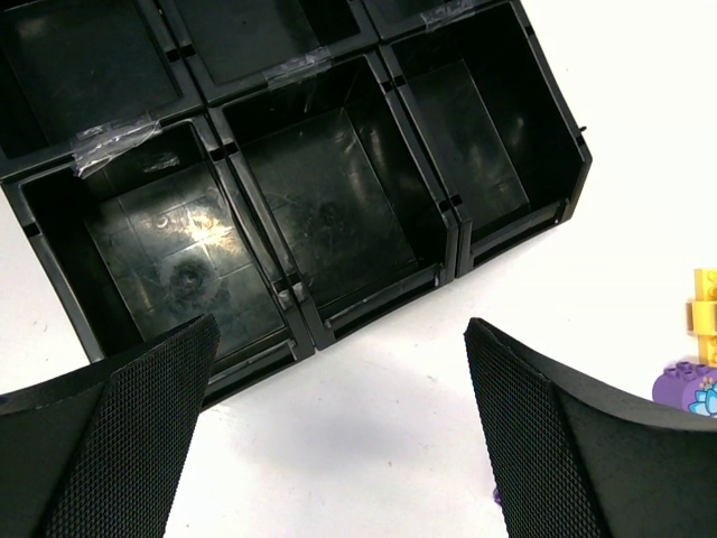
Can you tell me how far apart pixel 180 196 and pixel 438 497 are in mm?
321

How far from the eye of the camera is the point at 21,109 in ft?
0.988

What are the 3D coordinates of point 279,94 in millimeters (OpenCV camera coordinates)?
(-51, -116, 287)

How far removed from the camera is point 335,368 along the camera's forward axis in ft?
1.160

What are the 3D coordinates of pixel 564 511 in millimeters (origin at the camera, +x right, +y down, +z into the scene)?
(38, 44, 79)

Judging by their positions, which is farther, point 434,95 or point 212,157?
point 434,95

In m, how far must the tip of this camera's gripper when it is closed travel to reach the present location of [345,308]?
0.166

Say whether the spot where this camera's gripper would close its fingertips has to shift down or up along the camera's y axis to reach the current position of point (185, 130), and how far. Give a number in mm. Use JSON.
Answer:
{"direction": "up", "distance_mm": 106}

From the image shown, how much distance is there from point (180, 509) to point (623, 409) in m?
0.345

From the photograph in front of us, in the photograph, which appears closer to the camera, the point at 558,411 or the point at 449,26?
the point at 558,411

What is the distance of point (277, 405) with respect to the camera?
34.3 centimetres

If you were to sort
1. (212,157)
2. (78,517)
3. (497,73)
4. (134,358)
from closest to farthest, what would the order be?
(78,517), (134,358), (212,157), (497,73)

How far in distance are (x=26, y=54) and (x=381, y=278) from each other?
31.3 centimetres

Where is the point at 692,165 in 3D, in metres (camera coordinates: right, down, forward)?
(0.337, -0.107, 0.435)

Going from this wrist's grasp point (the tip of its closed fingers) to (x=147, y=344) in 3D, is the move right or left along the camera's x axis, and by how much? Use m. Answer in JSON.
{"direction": "left", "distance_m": 0.049}

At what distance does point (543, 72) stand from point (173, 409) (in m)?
0.330

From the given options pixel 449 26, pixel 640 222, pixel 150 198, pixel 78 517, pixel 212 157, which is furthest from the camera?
pixel 640 222

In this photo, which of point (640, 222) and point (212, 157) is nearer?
point (212, 157)

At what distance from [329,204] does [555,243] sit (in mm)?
209

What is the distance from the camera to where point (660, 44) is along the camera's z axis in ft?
1.426

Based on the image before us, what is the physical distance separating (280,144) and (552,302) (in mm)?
276

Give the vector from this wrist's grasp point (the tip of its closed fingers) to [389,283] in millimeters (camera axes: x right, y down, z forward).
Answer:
(30, -9, 182)

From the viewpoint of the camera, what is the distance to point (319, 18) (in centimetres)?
33.5

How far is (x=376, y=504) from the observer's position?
0.354 m

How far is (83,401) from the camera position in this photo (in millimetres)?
79

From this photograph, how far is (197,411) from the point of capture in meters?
0.134

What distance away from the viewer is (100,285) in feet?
0.959
